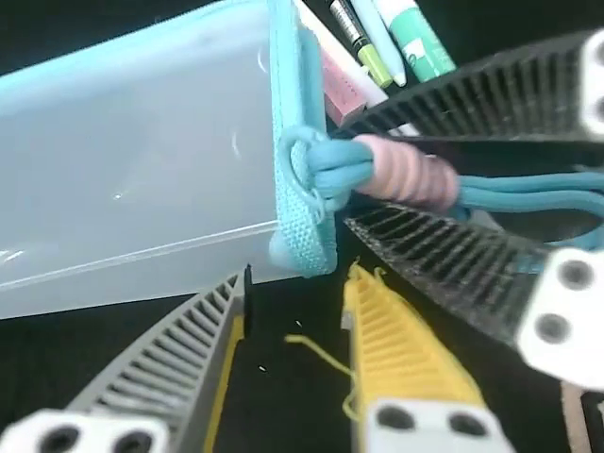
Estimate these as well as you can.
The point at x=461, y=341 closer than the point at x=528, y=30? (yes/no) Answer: Yes.
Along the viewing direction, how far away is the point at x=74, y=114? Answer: That's 10.4 inches.
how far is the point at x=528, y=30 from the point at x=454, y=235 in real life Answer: Around 9.2 inches, point to point.
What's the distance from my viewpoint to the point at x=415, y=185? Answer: The point at x=415, y=185 sits about 4.5 inches away.
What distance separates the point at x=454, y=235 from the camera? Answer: 4.1 inches or so.
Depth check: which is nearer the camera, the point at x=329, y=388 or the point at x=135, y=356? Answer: It looks like the point at x=135, y=356 is nearer.
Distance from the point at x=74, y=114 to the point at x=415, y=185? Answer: Roughly 9.1 inches in a straight line.
